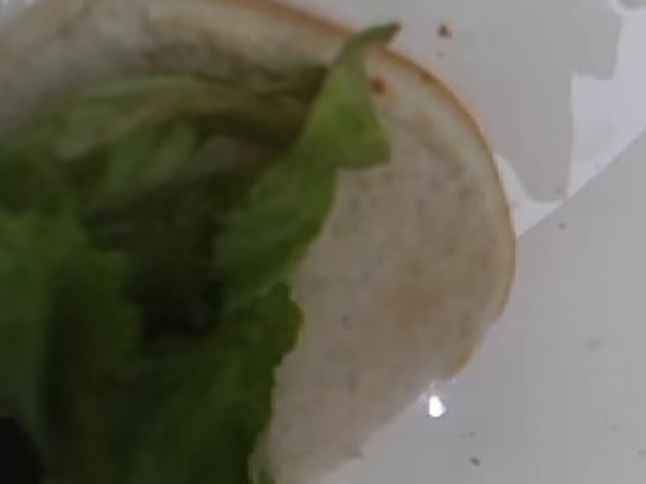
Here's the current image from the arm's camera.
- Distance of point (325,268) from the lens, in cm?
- Roughly 15.5 cm.
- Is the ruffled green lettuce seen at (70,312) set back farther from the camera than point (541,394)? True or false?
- false
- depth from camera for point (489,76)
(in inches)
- It's roughly 6.1 in from the lens.
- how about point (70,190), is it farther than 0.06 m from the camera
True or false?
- true
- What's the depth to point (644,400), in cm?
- The camera is 18.3 cm from point (644,400).
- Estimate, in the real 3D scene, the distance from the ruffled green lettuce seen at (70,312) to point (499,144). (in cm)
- Close to 7.6 cm.
